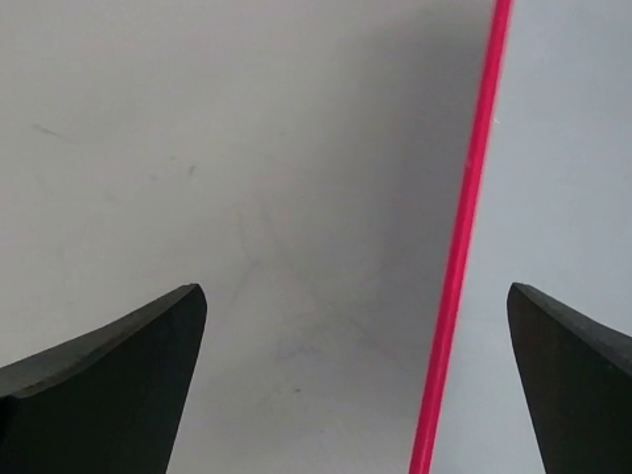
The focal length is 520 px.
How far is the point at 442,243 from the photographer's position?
1.226ft

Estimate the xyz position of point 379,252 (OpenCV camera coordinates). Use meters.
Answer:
(0.047, 0.012, 0.377)

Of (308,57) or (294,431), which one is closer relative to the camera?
(294,431)

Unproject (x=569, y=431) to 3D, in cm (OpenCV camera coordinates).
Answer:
(5.2, 4.0, 10.2)

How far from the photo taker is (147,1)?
1.382ft

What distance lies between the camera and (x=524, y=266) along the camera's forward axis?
21.9cm

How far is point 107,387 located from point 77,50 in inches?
15.63

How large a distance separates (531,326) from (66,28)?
0.433m

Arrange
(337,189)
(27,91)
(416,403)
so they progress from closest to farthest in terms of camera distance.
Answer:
(416,403) → (337,189) → (27,91)

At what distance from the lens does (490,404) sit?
20.7 cm

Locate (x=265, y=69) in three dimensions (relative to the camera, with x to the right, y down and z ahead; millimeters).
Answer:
(-38, -130, 405)

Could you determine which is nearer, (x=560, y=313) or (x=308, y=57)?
(x=560, y=313)

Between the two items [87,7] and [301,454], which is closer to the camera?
[301,454]

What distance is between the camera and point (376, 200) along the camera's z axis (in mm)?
383

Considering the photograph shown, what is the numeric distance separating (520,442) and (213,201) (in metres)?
0.268

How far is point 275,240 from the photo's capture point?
38.6cm

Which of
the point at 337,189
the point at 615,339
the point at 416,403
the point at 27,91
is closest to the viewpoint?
the point at 615,339

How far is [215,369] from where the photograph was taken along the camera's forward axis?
0.376m

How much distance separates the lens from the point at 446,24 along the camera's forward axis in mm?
396

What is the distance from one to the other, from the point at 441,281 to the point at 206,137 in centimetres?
20.7

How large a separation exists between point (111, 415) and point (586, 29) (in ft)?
0.856

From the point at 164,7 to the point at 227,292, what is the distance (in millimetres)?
232

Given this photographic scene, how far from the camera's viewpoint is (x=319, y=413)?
36.5 centimetres
